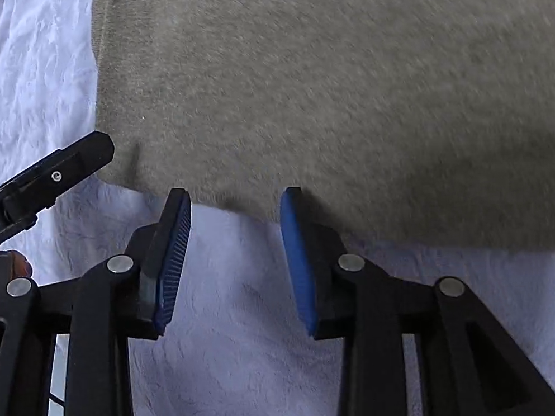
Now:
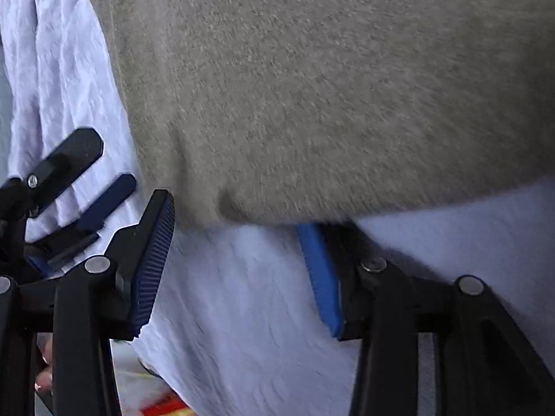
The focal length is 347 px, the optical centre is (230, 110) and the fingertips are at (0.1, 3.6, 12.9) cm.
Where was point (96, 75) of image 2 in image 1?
[58, 0]
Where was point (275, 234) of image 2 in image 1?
[240, 221]
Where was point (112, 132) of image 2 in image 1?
[58, 63]
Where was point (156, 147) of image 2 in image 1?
[120, 104]
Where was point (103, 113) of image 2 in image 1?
[53, 40]
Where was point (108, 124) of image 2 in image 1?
[57, 53]
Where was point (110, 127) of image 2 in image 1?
[58, 58]
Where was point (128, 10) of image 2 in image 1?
out of view
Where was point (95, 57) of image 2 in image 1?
out of view
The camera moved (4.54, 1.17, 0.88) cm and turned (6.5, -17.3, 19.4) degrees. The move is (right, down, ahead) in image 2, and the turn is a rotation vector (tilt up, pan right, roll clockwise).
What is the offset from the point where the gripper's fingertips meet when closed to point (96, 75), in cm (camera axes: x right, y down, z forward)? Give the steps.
Same point in image 1: (58, 0)
Lens distortion: too large to triangulate
Depth by eye ≈ 27.9 cm
Right of the camera ≈ -11.4 cm
Down from the camera ≈ -3.0 cm
From the fingertips = (right, down, depth) − fingertips = (-11.4, -3.0, 27.9) − (0.1, 3.6, 12.9) = (-11.5, -6.6, 15.0) cm
Between the fingers? no
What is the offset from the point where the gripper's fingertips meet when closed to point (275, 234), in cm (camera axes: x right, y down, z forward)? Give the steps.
Same point in image 1: (240, 221)
Lens distortion: small
Corrected for the turn = (240, 221) rotated by (-6.5, 17.3, -19.4) degrees = (400, 246)
Disparity in x = 400 − 275 = 125 px
Pixels from centre = 400 − 230 = 170 px
Depth = (focal length × move right − pixels from centre × move ahead) / disparity = (347 × 4.54 − 170 × 0.88) / 125 = (1575.38 − 149.6) / 125 = 1425.78 / 125 = 11.4 cm
Right of the camera ≈ 1.6 cm
Down from the camera ≈ 4.3 cm
From the fingertips = (right, down, depth) − fingertips = (1.6, 4.3, 11.4) − (0.1, 3.6, 12.9) = (1.5, 0.7, -1.5) cm
Between the fingers? yes
